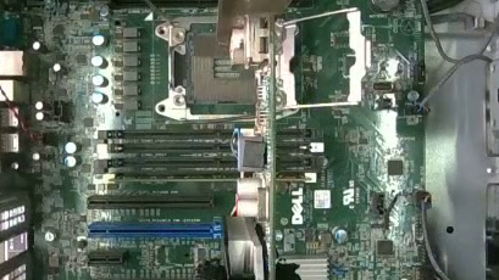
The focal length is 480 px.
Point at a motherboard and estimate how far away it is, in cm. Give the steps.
Pixel: (140, 112)
Edges: (31, 144), (423, 133)
Size in pixels = √((423 - 31)² + (144 - 133)²) = 392 px
True size ≈ 28.0 cm
Distance from the camera = focal length · true size / size in pixels = 480 · 28.0 / 392 = 34.3 cm
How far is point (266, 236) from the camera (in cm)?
14.6
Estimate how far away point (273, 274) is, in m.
0.136
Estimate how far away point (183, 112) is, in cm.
34.4
